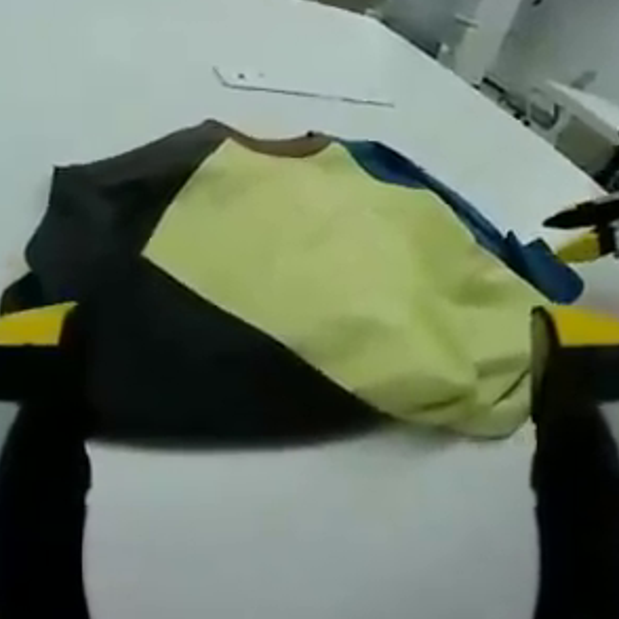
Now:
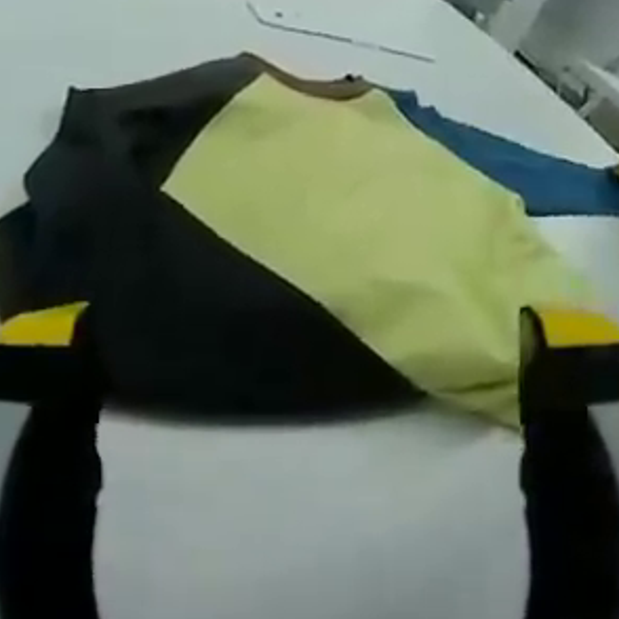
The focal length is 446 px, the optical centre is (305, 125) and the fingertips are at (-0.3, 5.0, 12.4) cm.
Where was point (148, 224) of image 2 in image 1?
[132, 285]
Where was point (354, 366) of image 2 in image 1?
[318, 397]
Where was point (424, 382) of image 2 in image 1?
[384, 405]
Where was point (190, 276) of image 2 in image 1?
[171, 328]
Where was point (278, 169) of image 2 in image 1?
[245, 228]
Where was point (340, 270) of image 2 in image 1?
[303, 314]
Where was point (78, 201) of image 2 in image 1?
[70, 266]
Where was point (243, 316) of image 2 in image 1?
[216, 360]
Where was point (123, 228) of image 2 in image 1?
[109, 290]
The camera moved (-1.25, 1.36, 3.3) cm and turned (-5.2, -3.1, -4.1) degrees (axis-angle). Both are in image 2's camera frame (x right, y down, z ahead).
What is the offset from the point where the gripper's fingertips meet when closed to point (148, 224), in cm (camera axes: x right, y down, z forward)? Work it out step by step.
In image 1: (132, 285)
Lens distortion: too large to triangulate
Depth ≈ 18.9 cm
Right of the camera ≈ -7.1 cm
Down from the camera ≈ 4.5 cm
From the fingertips = (right, down, depth) − fingertips = (-7.1, 4.5, 18.9) − (-0.3, 5.0, 12.4) = (-6.8, -0.5, 6.5) cm
Would closing now pinch that exact spot? no
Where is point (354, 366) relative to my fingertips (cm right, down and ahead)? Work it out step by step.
In image 1: (318, 397)
Lens distortion: too large to triangulate
Depth ≈ 16.9 cm
Right of the camera ≈ 2.1 cm
Down from the camera ≈ 10.3 cm
From the fingertips = (right, down, depth) − fingertips = (2.1, 10.3, 16.9) − (-0.3, 5.0, 12.4) = (2.4, 5.3, 4.5) cm
Would closing now pinch that exact spot? no
